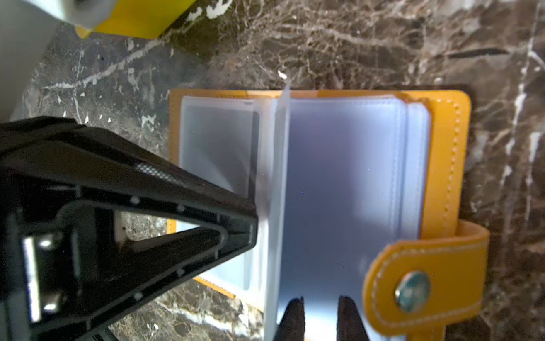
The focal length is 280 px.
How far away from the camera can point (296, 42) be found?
12.6 cm

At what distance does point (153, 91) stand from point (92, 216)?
0.385ft

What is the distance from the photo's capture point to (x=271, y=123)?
129mm

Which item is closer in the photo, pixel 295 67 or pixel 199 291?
pixel 295 67

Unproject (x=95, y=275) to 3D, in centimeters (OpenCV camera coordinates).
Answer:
(-6.5, 3.6, 12.0)

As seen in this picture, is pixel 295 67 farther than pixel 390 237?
Yes

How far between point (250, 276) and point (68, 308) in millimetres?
67

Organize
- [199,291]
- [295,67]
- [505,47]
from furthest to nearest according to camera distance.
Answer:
1. [199,291]
2. [295,67]
3. [505,47]

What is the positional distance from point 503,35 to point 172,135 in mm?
166

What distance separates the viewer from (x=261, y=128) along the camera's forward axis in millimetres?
132

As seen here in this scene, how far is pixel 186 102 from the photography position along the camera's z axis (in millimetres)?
166

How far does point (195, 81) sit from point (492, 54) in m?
0.15

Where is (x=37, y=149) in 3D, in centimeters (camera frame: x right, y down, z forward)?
(-7.2, -0.7, 10.1)

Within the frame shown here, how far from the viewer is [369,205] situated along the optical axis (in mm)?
100

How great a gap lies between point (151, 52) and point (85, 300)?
0.15 meters

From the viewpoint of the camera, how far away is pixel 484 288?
8.4 centimetres

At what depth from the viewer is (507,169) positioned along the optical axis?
0.252 feet

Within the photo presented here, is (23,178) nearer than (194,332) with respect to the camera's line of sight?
Yes

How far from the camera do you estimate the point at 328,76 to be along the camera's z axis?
0.382 feet

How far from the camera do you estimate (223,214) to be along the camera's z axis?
123mm

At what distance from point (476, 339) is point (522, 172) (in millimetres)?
55

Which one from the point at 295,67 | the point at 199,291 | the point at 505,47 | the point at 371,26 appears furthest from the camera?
the point at 199,291

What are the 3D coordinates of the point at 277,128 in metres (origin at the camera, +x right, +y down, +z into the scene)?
(0.003, -0.017, 0.123)
